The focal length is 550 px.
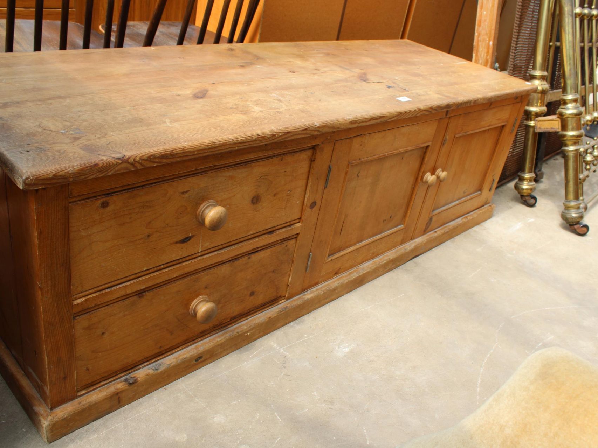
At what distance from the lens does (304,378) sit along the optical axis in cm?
152

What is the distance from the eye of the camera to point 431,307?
1.90 m

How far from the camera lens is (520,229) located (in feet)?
8.24

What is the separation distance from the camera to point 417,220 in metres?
2.05

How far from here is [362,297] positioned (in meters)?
1.89

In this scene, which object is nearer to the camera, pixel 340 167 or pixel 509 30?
pixel 340 167

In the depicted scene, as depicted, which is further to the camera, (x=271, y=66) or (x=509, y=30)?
(x=509, y=30)

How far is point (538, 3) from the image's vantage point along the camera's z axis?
2.47 m

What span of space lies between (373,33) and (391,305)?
124 cm

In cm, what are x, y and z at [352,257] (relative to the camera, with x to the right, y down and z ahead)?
(18, 11, 185)

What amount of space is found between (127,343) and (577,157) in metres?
2.13

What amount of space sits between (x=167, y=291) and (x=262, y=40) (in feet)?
3.75

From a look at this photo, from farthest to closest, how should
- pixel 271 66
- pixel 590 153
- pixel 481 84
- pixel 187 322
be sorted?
1. pixel 590 153
2. pixel 481 84
3. pixel 271 66
4. pixel 187 322

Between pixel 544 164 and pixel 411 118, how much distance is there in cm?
192

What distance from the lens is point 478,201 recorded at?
7.86ft

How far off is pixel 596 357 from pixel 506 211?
99 centimetres

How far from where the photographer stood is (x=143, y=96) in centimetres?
126

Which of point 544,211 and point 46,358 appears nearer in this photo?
point 46,358

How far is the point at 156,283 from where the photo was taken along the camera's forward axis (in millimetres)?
1240

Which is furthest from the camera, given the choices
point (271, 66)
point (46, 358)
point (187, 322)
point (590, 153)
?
point (590, 153)

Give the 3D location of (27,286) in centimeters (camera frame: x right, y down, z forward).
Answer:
(-54, 12, 109)

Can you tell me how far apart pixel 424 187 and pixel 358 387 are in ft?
2.51

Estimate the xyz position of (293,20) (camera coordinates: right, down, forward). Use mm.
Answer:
(-23, -776, 2086)
